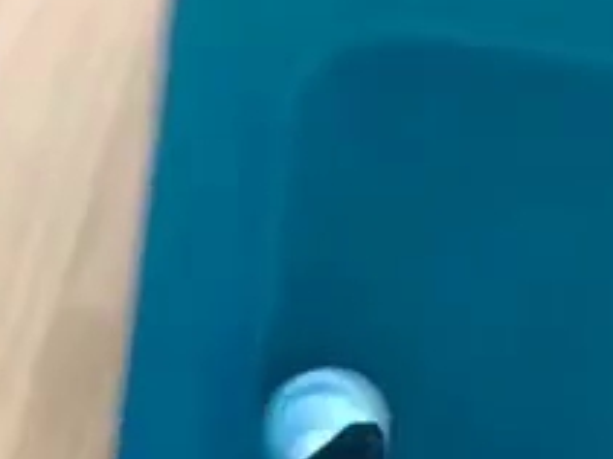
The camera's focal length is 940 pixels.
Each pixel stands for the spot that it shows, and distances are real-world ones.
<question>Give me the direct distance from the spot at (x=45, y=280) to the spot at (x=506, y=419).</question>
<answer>Approximately 8.9 cm.</answer>
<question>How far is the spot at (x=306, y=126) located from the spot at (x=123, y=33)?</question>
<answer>roughly 3.7 cm</answer>
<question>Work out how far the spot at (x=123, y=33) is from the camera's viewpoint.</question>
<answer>I'd say 18.1 cm.</answer>
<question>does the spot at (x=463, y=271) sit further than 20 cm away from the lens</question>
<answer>no</answer>
